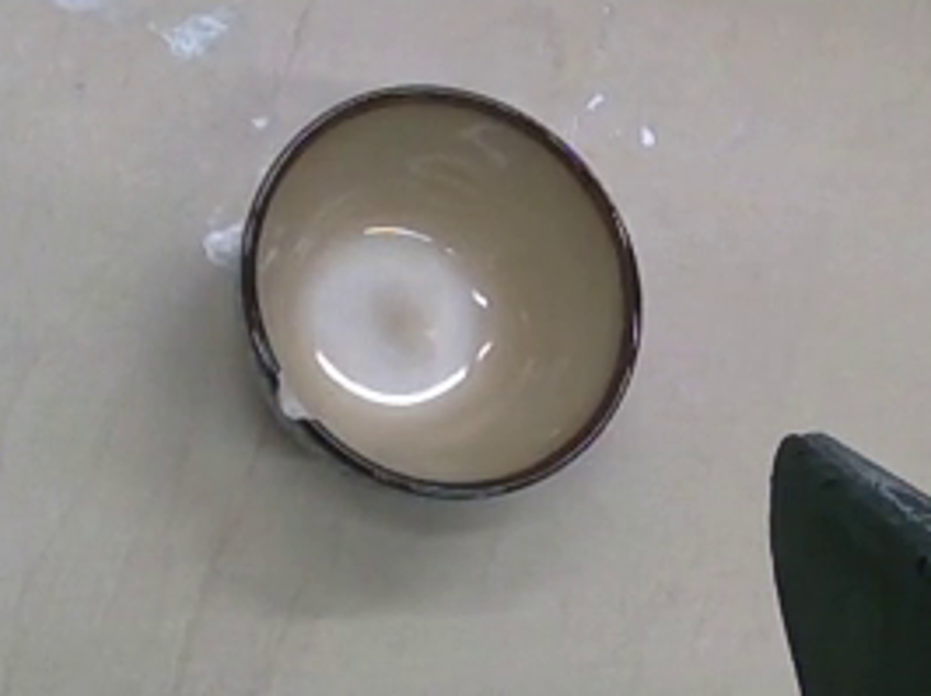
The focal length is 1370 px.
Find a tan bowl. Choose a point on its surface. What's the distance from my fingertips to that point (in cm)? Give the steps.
Where the fingertips would meet: at (365, 468), depth ~ 14.8 cm
Tan bowl: at (442, 281), depth ~ 41.1 cm
Ahead = object depth - fingertip depth = 41.1 - 14.8 = 26.3 cm
Right of the fingertips ~ 0.9 cm
Down from the fingertips ~ -1.2 cm
Total distance = sqrt(ahead**2 + right**2 + down**2) = sqrt(26.3**2 + 0.9**2 + (-1.2)**2) = 26.3 cm
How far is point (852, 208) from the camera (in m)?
0.490
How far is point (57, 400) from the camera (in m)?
0.374
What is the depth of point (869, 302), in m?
0.480
